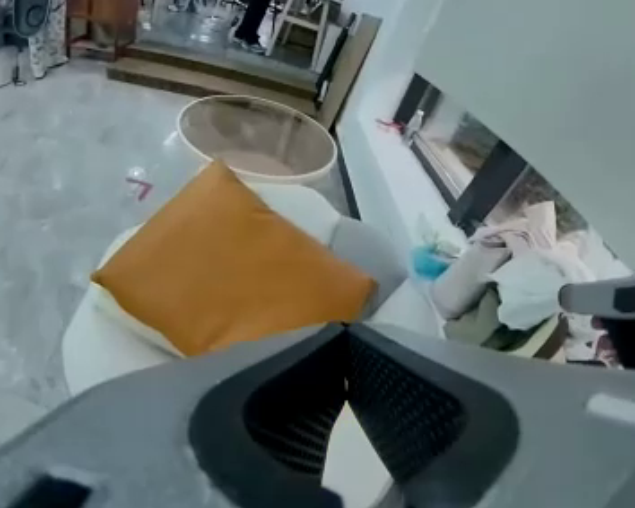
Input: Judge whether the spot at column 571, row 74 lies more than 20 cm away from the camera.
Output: Yes
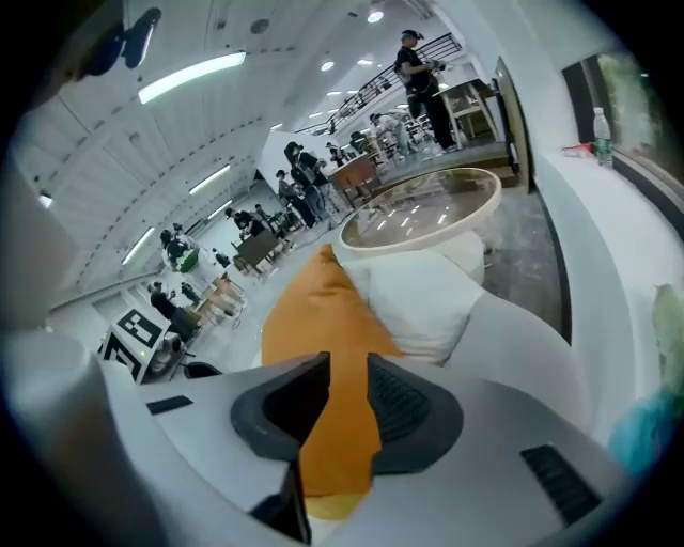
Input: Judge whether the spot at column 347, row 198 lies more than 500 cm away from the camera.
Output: No
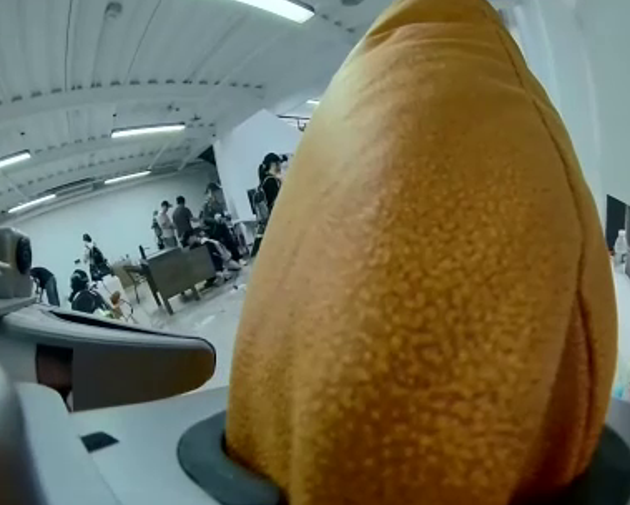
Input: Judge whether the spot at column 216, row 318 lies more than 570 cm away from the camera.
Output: No
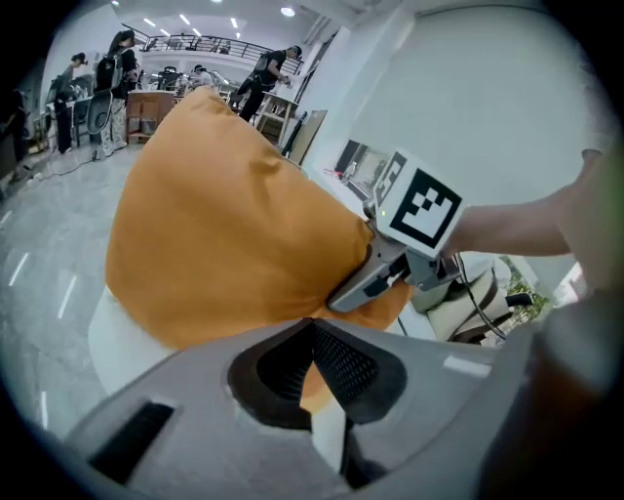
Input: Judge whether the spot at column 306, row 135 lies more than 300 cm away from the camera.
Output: No
